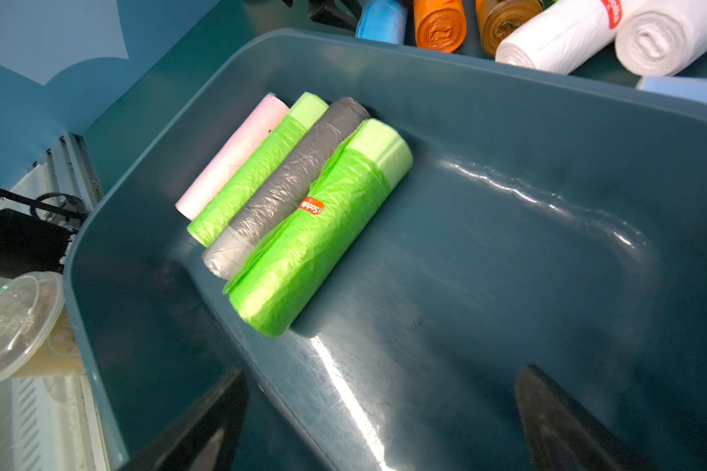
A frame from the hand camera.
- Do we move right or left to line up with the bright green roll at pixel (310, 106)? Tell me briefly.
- The bright green roll at pixel (310, 106)? left.
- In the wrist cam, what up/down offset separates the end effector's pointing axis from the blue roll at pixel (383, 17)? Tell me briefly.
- Just 141 millimeters up.
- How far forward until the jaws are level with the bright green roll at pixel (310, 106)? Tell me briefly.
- Approximately 197 millimeters.
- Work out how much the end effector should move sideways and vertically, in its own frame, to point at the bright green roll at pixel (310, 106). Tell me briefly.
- Move 59 millimeters left and 73 millimeters up.
